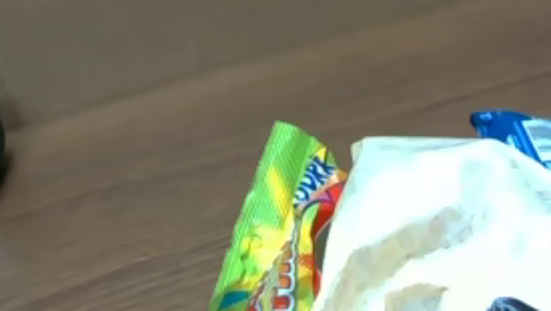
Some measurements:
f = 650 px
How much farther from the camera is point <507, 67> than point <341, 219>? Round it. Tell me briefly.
Approximately 0.21 m.
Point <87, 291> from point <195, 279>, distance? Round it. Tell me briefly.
They're about 0.07 m apart.
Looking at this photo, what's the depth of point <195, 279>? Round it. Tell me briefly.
Around 0.39 m.
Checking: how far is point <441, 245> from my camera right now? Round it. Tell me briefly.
Somewhere near 0.28 m.
